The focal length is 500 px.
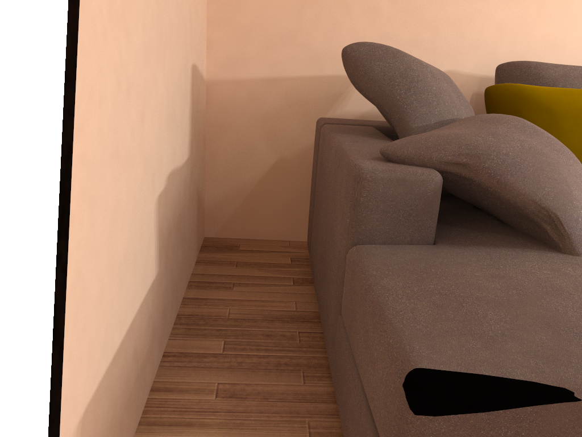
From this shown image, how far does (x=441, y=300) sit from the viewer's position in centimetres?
109

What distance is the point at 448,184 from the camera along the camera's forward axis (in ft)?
5.10

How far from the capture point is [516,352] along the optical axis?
3.02 ft

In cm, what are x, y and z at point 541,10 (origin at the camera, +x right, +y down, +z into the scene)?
(132, -109, 265)

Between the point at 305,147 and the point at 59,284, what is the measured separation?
206 cm

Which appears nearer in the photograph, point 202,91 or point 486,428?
point 486,428

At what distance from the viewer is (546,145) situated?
61.8 inches

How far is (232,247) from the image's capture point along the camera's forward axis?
112 inches

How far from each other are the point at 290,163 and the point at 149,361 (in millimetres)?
1548

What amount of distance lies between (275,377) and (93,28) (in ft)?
4.02

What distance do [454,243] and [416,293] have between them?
1.31 ft

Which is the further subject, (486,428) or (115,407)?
(115,407)

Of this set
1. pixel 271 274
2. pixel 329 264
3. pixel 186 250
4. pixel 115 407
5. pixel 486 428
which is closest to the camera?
pixel 486 428

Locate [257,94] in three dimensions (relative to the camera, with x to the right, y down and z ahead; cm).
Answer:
(-18, -67, 272)

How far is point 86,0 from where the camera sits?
896 mm

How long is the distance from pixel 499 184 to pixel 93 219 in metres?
1.03

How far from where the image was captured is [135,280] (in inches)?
53.2

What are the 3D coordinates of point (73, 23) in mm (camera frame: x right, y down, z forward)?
(-386, -347, 895)

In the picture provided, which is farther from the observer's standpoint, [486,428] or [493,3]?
[493,3]

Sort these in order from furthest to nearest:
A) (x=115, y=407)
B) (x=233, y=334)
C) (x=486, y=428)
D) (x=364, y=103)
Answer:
(x=364, y=103) → (x=233, y=334) → (x=115, y=407) → (x=486, y=428)

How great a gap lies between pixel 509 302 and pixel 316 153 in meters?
1.48

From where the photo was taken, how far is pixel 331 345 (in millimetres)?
1663

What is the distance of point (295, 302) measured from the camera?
2.25 meters
